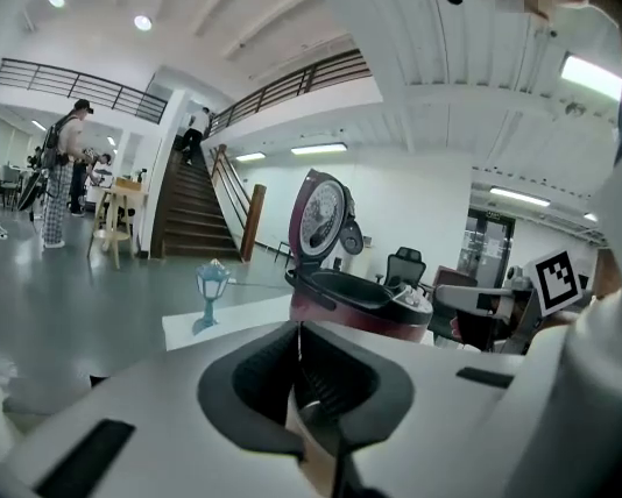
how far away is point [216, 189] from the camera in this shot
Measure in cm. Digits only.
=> 365.1
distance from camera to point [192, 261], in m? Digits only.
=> 2.023
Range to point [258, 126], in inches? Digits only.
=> 108.4
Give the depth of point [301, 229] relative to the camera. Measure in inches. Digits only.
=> 17.9
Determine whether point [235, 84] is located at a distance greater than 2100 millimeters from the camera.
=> yes
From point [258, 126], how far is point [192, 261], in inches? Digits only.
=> 104.4
